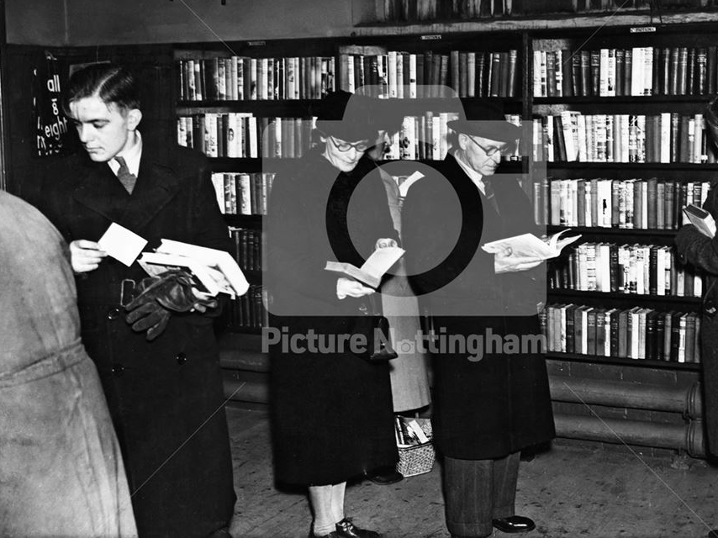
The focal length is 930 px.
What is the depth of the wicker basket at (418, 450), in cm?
439.5
